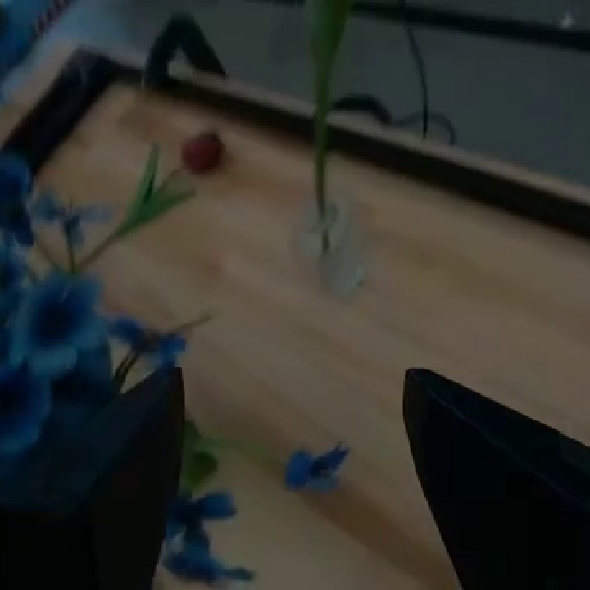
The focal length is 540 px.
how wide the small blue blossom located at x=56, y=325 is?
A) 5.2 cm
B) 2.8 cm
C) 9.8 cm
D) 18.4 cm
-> B
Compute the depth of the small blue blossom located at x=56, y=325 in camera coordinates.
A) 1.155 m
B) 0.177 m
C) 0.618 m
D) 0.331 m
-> B
